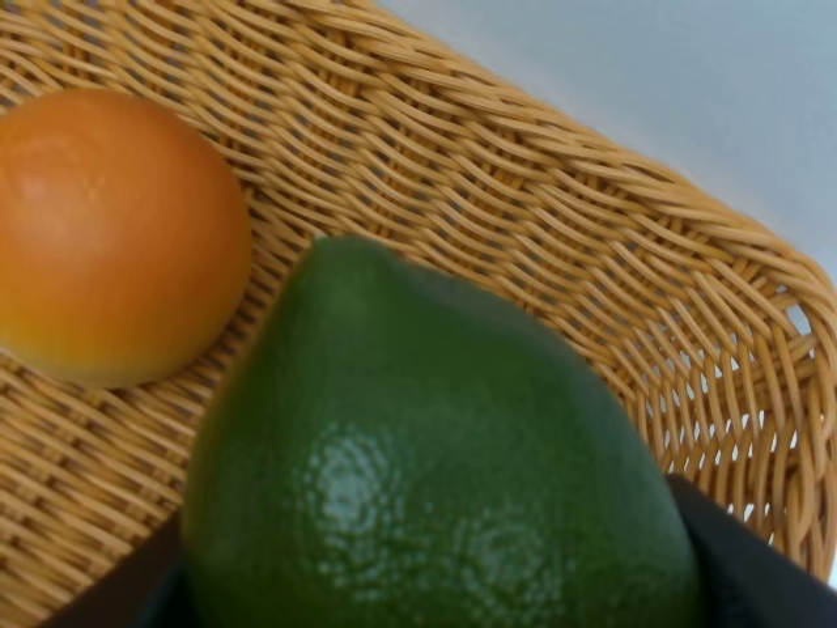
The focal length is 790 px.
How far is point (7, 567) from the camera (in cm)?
19.1
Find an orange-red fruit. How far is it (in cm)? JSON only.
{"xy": [126, 223], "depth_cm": 16.8}
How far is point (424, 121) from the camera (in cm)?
19.9
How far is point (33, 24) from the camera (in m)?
0.221
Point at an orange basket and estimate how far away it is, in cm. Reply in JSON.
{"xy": [356, 127], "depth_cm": 20.6}
